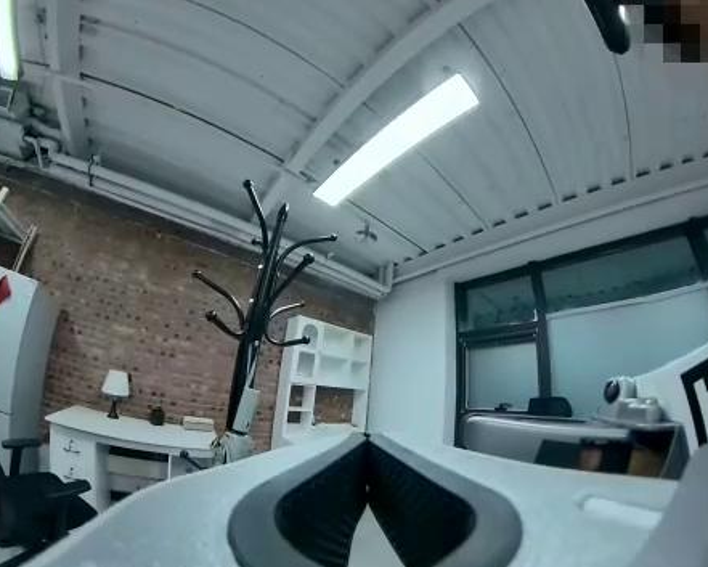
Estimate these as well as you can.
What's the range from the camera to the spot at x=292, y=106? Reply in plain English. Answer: The estimated depth of the spot at x=292, y=106 from the camera is 4.7 feet.
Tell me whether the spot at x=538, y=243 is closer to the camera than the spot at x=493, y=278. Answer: Yes
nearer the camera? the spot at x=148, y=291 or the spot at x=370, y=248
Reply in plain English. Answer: Between the spot at x=148, y=291 and the spot at x=370, y=248, the lens is nearest to the spot at x=148, y=291.
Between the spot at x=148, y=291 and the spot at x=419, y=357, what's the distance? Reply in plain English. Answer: Measured in 3D, the distance from the spot at x=148, y=291 to the spot at x=419, y=357 is 9.1 feet.
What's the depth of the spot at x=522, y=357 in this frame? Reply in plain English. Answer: From where the picture was taken, the spot at x=522, y=357 is about 6.5 feet away.
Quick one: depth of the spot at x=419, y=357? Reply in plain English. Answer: The depth of the spot at x=419, y=357 is 8.3 feet.
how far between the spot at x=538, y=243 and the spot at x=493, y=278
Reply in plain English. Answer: A straight line from the spot at x=538, y=243 to the spot at x=493, y=278 would be 2.2 feet long.
